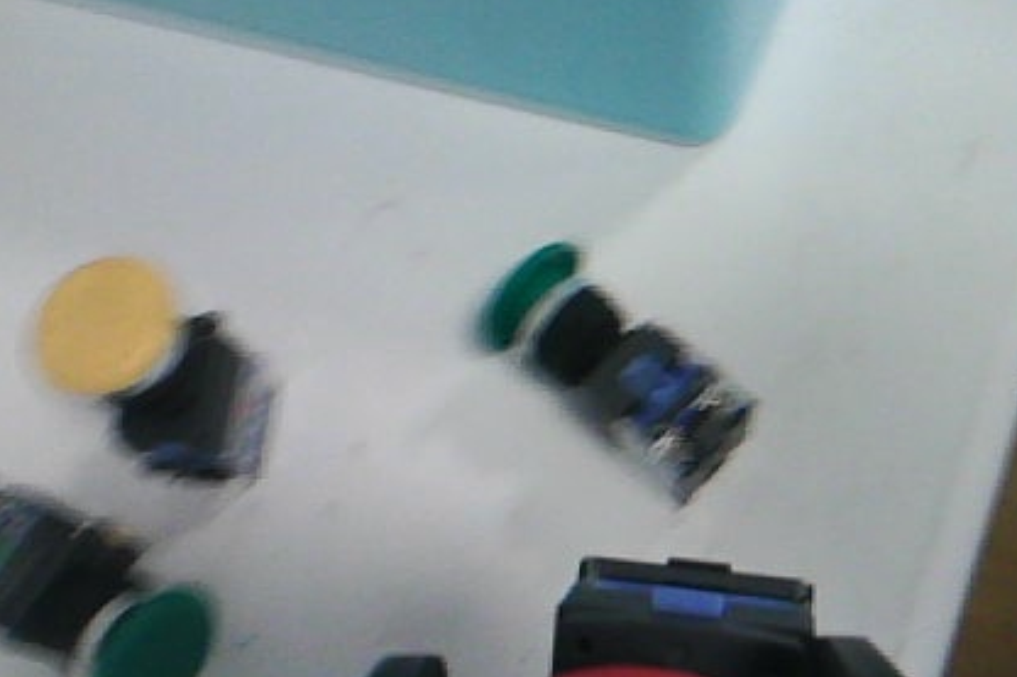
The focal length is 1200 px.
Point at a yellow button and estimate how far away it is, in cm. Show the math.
Pixel: (108, 321)
Edges: (37, 326), (177, 326)
Size in pixels = 177 - 37 = 140 px
True size: about 3.5 cm
Distance from the camera = focal length * true size / size in pixels = 1200 * 3.5 / 140 = 30.0 cm
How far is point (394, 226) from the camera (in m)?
0.389
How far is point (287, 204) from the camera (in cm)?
39.6
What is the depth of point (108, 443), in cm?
36.6
